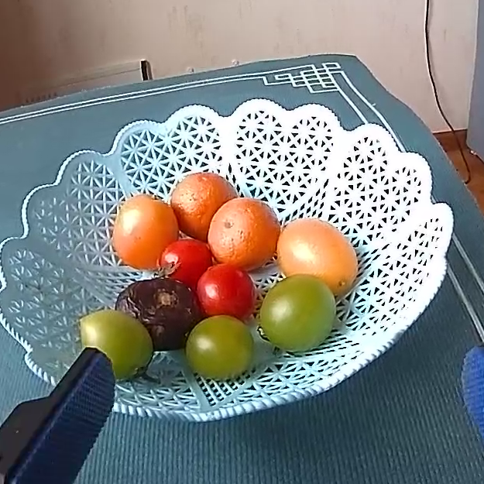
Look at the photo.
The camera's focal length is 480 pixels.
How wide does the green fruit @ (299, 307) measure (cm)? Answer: Approximately 3.3cm.
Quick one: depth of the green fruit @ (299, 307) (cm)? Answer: The camera is 20.1cm from the green fruit @ (299, 307).
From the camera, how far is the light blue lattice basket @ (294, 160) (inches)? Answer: Depth: 11.7in.
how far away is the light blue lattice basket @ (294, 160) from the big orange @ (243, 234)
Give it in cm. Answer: About 7.9cm.
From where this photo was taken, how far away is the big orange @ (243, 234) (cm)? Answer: Approximately 23.6cm.
